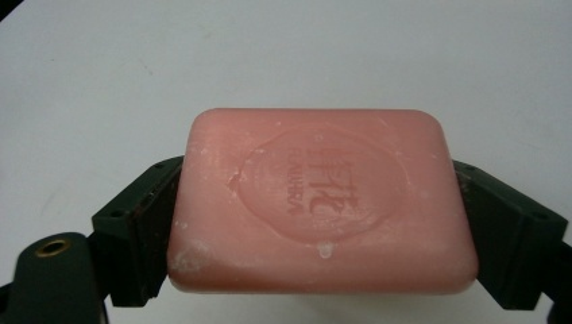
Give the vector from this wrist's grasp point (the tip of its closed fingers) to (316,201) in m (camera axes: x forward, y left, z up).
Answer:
(-0.039, 0.001, -0.003)

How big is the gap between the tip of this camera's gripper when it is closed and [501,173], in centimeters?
14.4

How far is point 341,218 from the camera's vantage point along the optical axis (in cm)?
7.1

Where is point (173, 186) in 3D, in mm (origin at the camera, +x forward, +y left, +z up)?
(81, 31, -7)

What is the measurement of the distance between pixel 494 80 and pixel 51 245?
0.867 feet

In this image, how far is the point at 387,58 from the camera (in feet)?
0.797

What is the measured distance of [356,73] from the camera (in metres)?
0.243

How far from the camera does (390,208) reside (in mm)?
72

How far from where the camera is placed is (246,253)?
6.8cm

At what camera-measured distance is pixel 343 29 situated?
270mm

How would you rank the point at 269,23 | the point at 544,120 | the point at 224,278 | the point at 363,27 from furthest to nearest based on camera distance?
1. the point at 269,23
2. the point at 363,27
3. the point at 544,120
4. the point at 224,278

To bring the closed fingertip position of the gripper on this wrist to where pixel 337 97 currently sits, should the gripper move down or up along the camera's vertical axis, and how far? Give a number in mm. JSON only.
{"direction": "up", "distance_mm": 58}

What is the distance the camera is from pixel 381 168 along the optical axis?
0.255 ft

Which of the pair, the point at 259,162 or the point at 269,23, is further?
the point at 269,23

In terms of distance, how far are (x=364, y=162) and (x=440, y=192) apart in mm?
20

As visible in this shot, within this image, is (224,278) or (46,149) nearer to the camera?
(224,278)

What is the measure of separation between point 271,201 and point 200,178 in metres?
0.020

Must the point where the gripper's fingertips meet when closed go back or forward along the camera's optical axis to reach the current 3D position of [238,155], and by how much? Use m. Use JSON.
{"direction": "back", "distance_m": 0.033}

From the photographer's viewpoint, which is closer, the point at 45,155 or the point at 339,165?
the point at 339,165

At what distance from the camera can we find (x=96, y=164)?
26.0 centimetres

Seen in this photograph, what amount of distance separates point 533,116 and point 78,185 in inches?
13.93

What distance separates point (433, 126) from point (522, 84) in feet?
0.594

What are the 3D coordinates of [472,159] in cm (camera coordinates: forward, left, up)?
(19.0, -12.2, 0.1)

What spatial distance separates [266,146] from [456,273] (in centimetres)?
5.5

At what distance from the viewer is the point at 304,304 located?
0.171 m

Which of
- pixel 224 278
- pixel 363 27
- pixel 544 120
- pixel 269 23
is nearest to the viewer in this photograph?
pixel 224 278

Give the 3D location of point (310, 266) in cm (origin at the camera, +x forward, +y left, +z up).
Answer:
(6.6, -0.6, -2.4)
